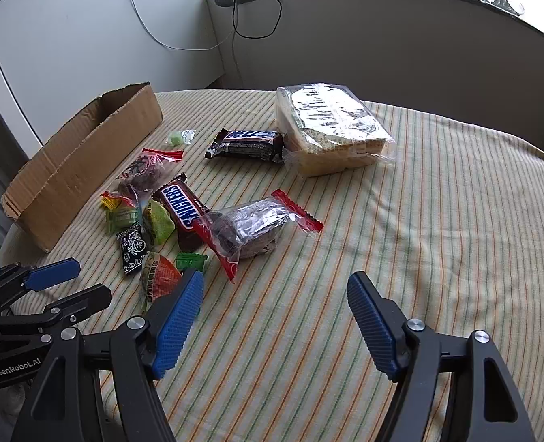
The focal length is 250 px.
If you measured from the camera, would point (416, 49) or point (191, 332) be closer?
point (191, 332)
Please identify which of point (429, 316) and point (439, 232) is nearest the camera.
point (429, 316)
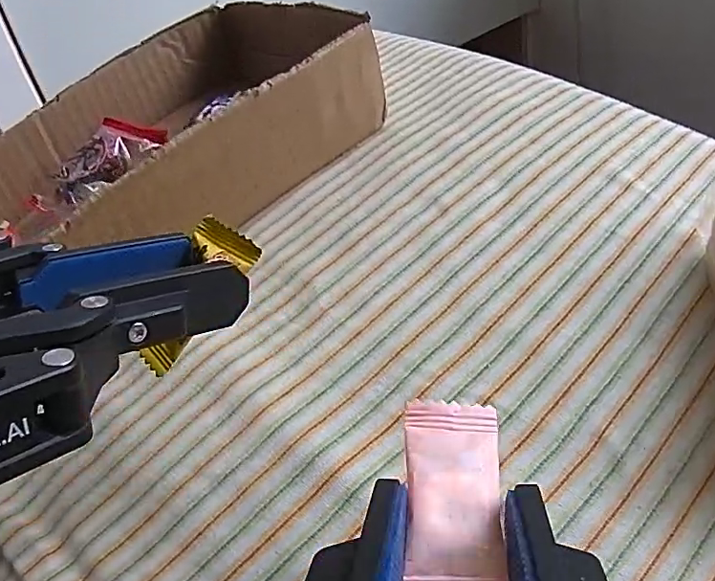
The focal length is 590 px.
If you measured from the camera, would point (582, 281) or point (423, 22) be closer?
point (582, 281)
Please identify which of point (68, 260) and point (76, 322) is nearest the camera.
point (76, 322)
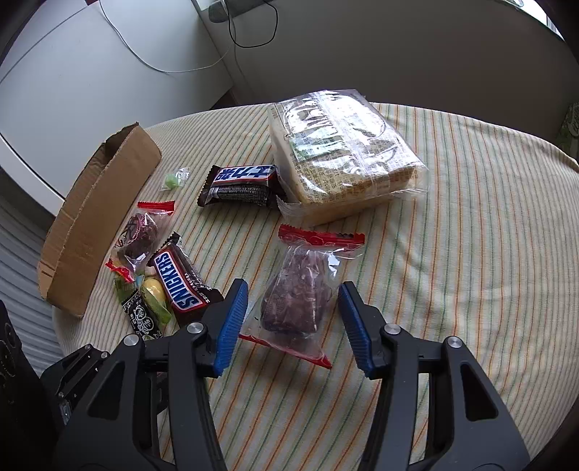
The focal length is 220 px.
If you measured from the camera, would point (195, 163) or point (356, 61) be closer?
point (195, 163)
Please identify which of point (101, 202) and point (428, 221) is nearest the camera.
point (428, 221)
